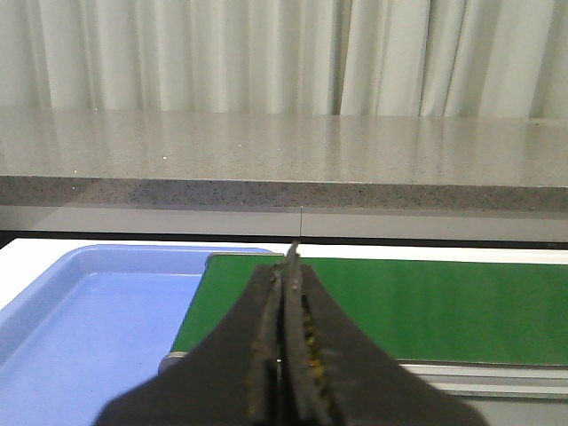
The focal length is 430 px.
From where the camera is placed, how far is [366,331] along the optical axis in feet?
1.105

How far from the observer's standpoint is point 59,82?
1144 mm

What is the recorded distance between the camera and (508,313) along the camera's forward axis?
359 millimetres

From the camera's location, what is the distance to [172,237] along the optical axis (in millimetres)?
644

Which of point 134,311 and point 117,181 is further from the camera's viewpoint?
point 117,181

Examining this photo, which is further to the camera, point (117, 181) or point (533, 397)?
point (117, 181)

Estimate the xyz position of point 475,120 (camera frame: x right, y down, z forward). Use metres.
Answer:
(0.477, -0.183, 1.096)

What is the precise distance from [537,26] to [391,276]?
98.9 centimetres

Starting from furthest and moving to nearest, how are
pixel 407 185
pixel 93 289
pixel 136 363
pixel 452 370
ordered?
pixel 407 185, pixel 93 289, pixel 136 363, pixel 452 370

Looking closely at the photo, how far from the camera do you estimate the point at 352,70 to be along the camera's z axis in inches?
44.64

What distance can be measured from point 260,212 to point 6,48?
917mm

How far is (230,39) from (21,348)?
2.924 ft

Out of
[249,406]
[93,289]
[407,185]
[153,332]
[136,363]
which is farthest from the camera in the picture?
[407,185]

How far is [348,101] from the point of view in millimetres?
1162

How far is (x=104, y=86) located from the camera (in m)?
1.140

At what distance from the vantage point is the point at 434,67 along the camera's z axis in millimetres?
1124

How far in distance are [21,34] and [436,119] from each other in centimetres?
106.7

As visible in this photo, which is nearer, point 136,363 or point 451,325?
point 451,325

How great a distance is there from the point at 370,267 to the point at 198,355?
1.216ft

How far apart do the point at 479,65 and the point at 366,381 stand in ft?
4.075

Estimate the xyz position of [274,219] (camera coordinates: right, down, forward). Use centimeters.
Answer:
(-1.5, 3.8, 63.0)

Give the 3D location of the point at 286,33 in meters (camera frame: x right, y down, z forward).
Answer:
(0.004, -0.403, 1.100)

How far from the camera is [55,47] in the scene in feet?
3.659
